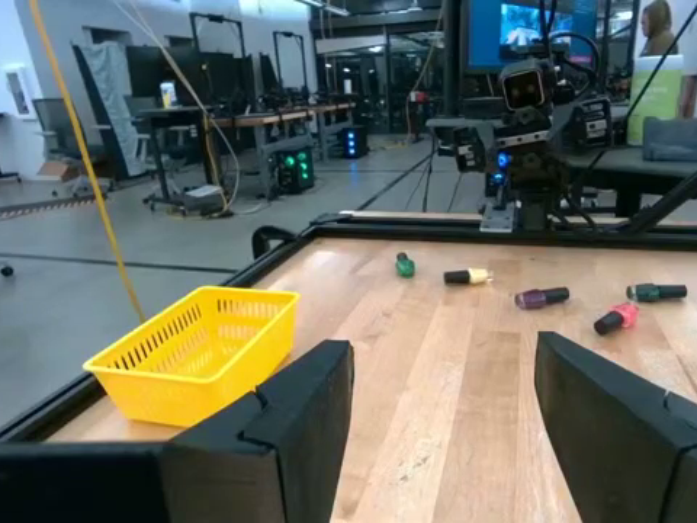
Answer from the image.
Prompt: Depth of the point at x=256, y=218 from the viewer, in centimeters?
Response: 422 centimeters

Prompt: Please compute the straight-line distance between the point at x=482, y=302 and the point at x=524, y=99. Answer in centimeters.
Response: 24 centimeters

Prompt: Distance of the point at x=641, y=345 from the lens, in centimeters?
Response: 42 centimeters

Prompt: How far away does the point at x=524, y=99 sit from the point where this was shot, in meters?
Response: 0.53 meters

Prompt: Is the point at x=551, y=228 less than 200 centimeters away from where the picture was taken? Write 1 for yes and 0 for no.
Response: 1

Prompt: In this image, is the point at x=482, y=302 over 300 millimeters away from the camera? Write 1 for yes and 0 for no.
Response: 1

